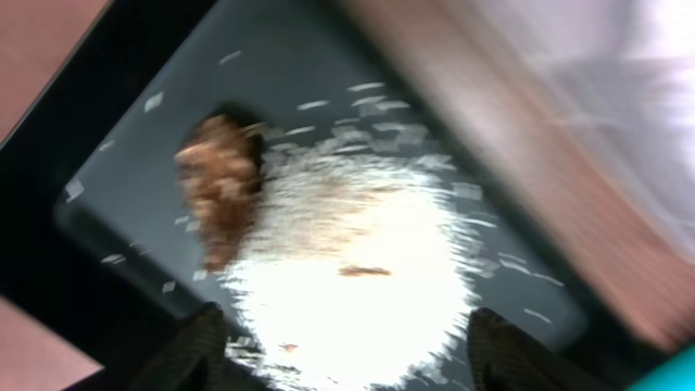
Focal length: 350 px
Tell me the horizontal and vertical moves to align the end effector with the brown food scrap seen at (218,153).

left: 5.6 centimetres / up: 2.1 centimetres

